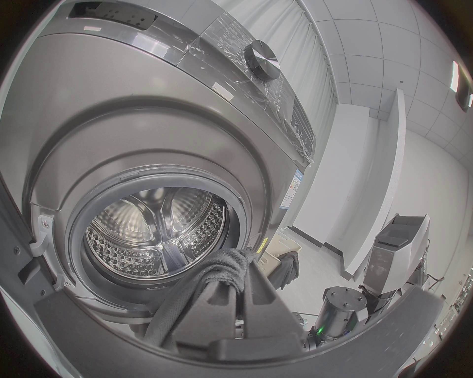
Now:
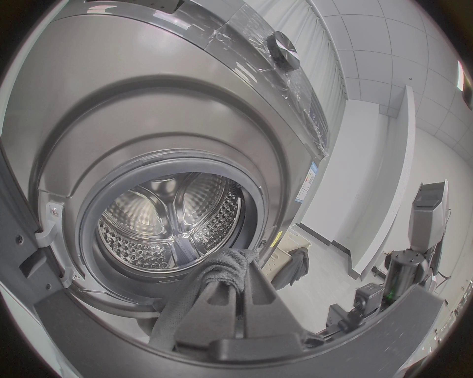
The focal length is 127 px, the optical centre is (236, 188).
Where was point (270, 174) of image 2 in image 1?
[251, 184]
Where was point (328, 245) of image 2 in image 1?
[320, 247]
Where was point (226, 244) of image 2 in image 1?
[213, 250]
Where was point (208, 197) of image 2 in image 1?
[196, 203]
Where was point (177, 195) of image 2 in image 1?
[164, 202]
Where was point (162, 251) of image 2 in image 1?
[151, 257]
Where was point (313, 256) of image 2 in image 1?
[305, 259]
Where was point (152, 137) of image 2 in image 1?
[130, 155]
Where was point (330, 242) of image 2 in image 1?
[322, 244]
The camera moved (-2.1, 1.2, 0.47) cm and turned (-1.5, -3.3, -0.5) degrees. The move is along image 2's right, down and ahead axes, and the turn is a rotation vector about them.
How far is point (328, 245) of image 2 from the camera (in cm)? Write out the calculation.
In image 1: (320, 247)
Lens distortion: too large to triangulate
Estimated depth ≈ 191.9 cm
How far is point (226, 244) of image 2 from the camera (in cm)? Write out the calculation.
In image 1: (213, 250)
Lens distortion: too large to triangulate
Estimated depth ≈ 34.2 cm
